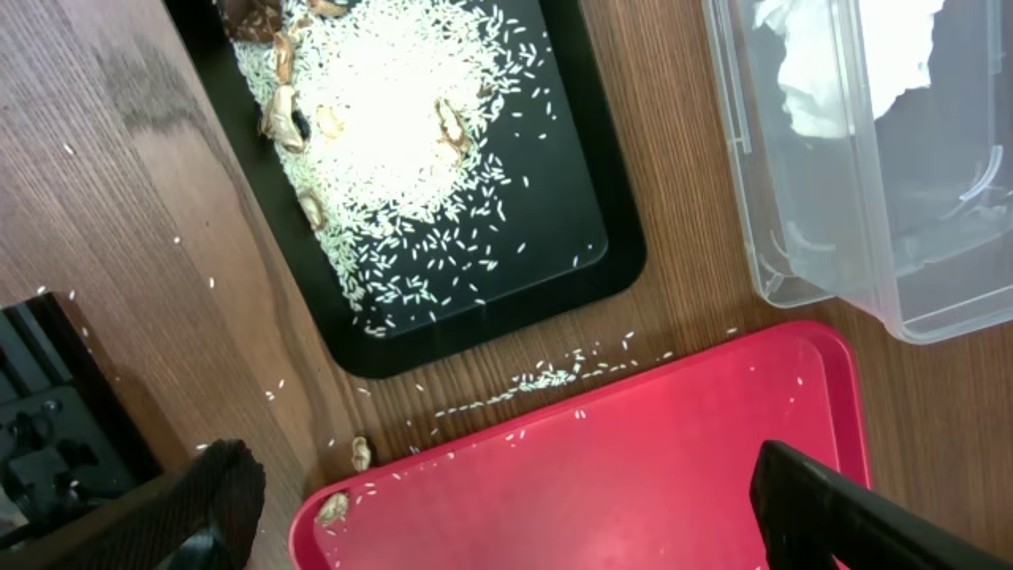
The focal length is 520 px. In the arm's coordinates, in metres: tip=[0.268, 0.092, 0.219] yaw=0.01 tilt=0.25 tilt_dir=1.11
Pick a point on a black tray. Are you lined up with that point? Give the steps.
Black tray: at (572, 214)
Going straight down, the gripper lands at: (462, 254)
Gap right in the picture ≈ 0.068 m
Gap up in the picture ≈ 0.024 m
Picture right, in the arm's axes = (cos(yaw), sin(yaw)) = (cos(0.01), sin(0.01)) = (1.000, 0.010)
Picture up, in the arm's axes = (-sin(yaw), cos(yaw)) = (-0.010, 1.000)
Move = gap right × picture right + gap up × picture up = 0.068 × (1.000, 0.010) + 0.024 × (-0.010, 1.000) = (0.068, 0.025) m
Target = tip + move = (0.268, 0.092) + (0.068, 0.025) = (0.336, 0.117) m
Length of the move = √(0.068² + 0.025²) = 0.072 m
Lined up (within 0.02 m)? 0.072 ≥ 0.02, so no
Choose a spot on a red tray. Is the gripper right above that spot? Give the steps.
Red tray: at (599, 483)
Going straight down, the gripper lands at: (462, 254)
Gap right in the picture ≈ 0.098 m
Gap up in the picture ≈ -0.171 m
Picture right, in the arm's axes = (cos(yaw), sin(yaw)) = (cos(0.01), sin(0.01)) = (1.000, 0.010)
Picture up, in the arm's axes = (-sin(yaw), cos(yaw)) = (-0.010, 1.000)
Move = gap right × picture right + gap up × picture up = 0.098 × (1.000, 0.010) + (-0.171) × (-0.010, 1.000) = (0.100, -0.170) m
Target = tip + move = (0.268, 0.092) + (0.100, -0.170) = (0.368, -0.078) m
Length of the move = √(0.100² + (-0.170)²) = 0.197 m
Lined up (within 0.02 m)? 0.197 ≥ 0.02, so no
